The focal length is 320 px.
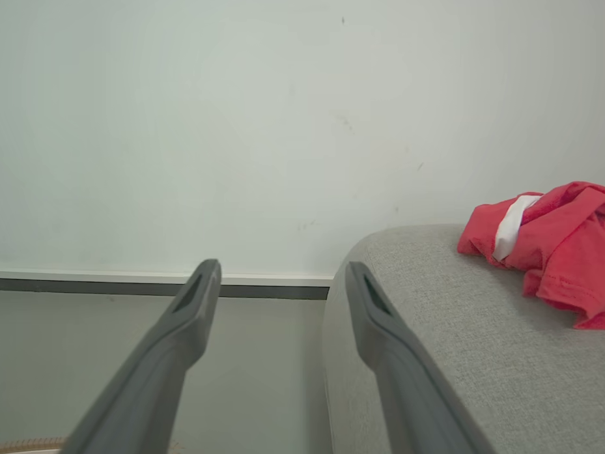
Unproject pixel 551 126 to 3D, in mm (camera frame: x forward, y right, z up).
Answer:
(625, 475, 192)

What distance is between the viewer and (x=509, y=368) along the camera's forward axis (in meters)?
0.232

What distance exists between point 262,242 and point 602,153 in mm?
727

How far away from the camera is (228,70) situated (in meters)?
0.568

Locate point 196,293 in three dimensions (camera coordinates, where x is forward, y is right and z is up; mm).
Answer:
(89, -31, -19)

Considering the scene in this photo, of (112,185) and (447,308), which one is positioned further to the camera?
(112,185)

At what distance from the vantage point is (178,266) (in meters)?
0.753

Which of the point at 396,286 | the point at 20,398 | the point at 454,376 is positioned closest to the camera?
the point at 454,376

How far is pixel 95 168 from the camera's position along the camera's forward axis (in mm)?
637

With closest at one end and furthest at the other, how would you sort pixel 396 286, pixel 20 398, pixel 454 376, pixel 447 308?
pixel 454 376, pixel 447 308, pixel 396 286, pixel 20 398

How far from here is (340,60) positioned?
56.8 centimetres

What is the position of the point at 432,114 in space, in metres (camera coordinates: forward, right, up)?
(0.612, 0.239, 0.207)

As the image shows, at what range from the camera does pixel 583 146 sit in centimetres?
64.2

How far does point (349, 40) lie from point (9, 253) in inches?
35.34

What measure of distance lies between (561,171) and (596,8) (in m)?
0.286

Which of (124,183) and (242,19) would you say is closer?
(242,19)

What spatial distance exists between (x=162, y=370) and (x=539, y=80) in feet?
2.459

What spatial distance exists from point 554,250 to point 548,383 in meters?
0.105

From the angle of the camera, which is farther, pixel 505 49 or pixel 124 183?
pixel 124 183

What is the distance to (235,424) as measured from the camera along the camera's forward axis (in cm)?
51.6

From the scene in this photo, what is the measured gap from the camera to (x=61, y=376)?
56.6 centimetres

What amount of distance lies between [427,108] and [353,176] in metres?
0.180

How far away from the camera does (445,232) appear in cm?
41.8
